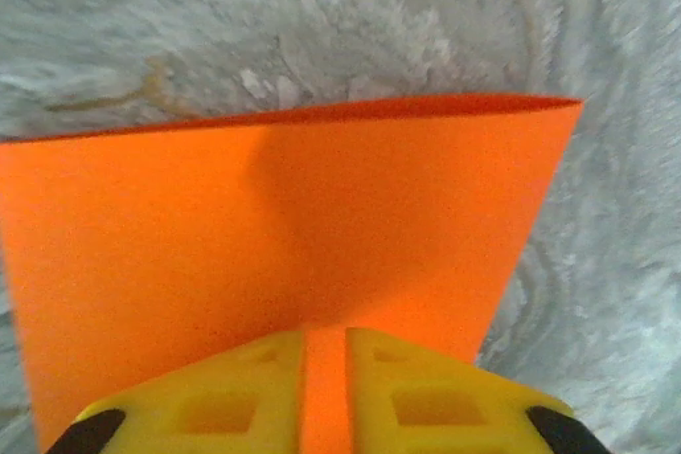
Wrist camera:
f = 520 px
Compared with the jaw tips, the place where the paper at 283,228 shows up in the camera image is higher.
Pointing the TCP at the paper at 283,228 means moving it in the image up.
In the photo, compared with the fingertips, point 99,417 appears lower.
